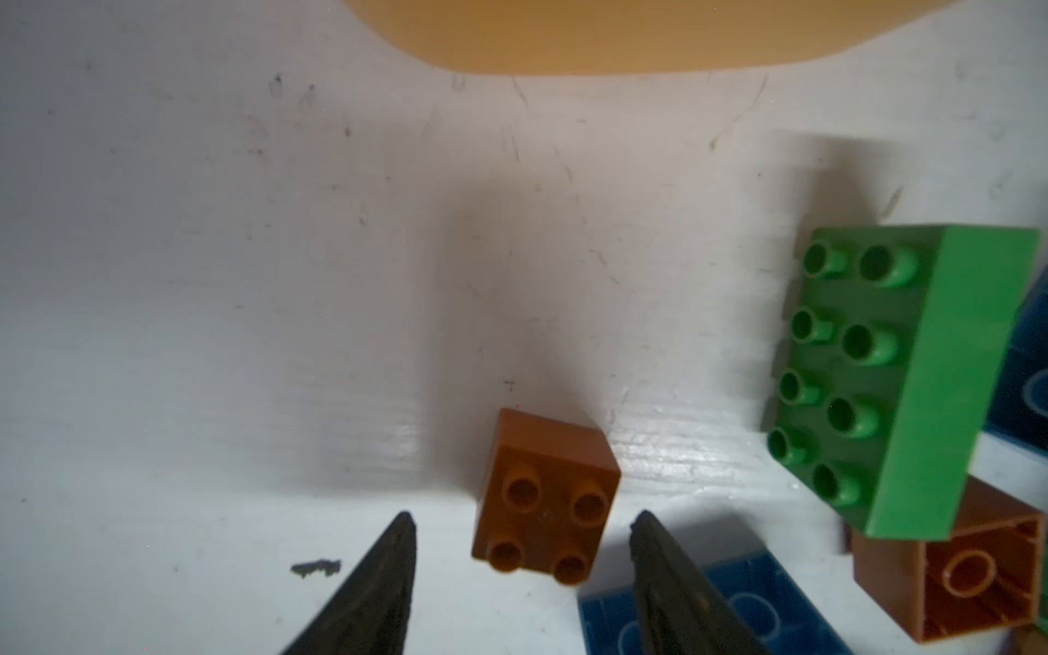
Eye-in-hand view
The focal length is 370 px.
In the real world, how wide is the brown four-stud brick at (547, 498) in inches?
1.2

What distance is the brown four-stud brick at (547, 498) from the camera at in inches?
3.5

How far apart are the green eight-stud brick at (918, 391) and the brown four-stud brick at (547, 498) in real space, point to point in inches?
3.2

